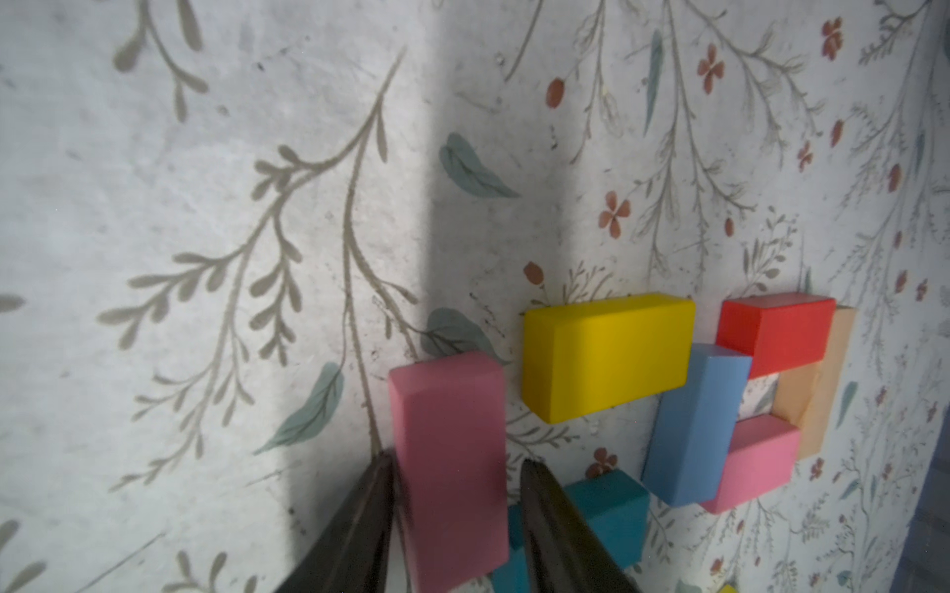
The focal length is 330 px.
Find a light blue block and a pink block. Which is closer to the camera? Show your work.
Light blue block: at (697, 412), depth ≈ 12.8 cm
Pink block: at (447, 396), depth ≈ 8.2 cm
Depths: 8.2 < 12.8
Answer: pink block
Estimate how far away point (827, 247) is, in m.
0.173
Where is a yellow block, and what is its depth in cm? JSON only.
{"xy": [605, 351], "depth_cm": 10.1}
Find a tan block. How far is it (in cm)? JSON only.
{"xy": [806, 390], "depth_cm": 16.6}
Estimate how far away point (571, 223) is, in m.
0.106
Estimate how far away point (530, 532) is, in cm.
8.7
